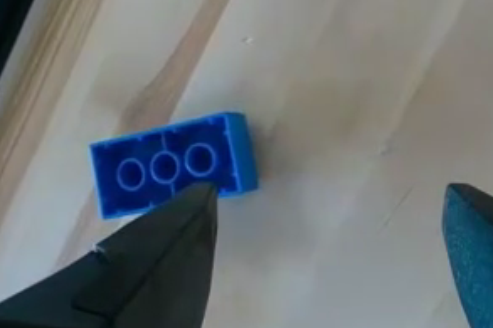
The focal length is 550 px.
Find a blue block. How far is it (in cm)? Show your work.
Location: (174, 165)
Edges: (94, 180), (253, 148)
Apparent size = √((253 - 94)² + (180 - 148)²) = 162 px
True size ≈ 6.8 cm
Distance = focal length · true size / apparent size = 550 · 6.8 / 162 = 23.1 cm
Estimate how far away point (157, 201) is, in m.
0.221
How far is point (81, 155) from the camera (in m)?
0.252
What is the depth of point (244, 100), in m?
0.228
